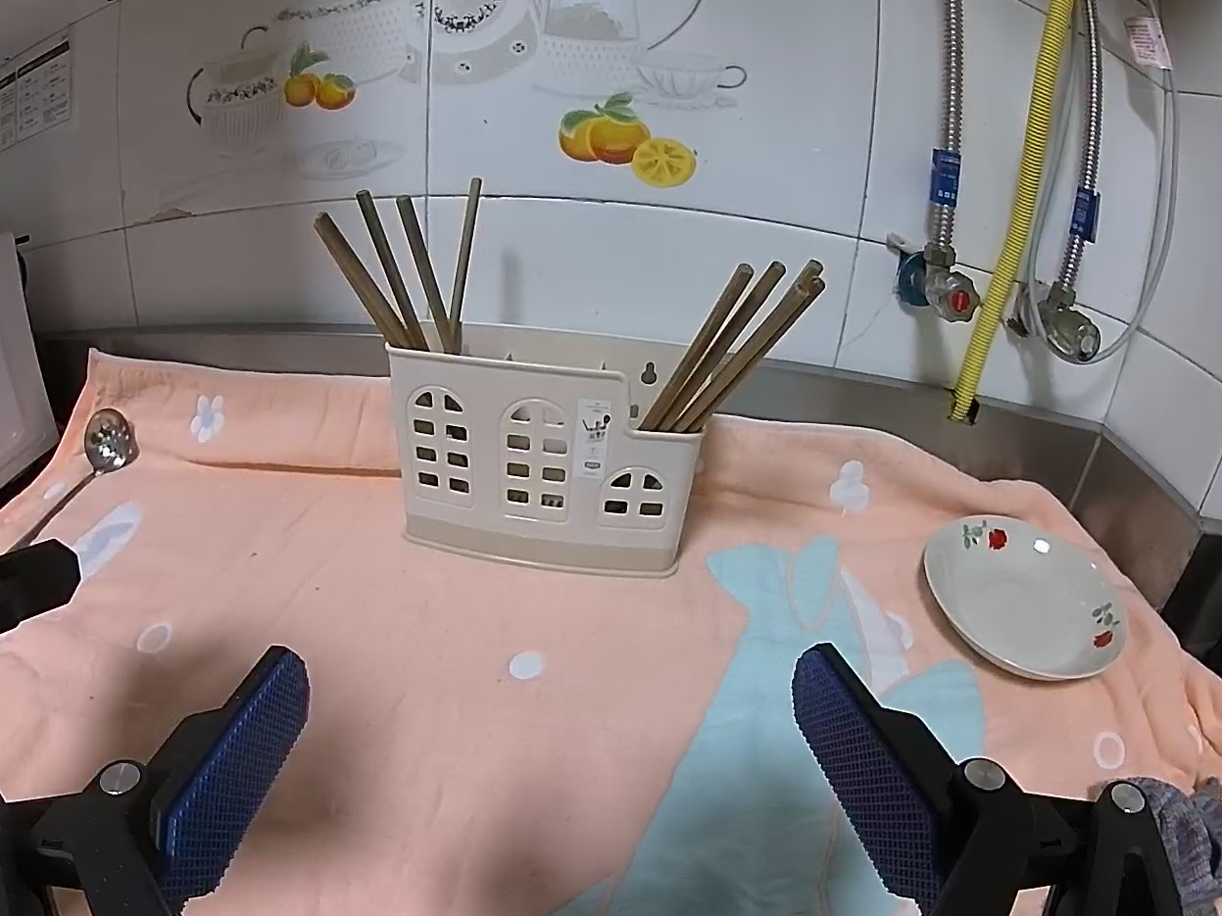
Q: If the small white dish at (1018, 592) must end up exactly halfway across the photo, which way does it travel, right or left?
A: Left.
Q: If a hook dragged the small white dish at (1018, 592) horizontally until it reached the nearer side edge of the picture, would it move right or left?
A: Right.
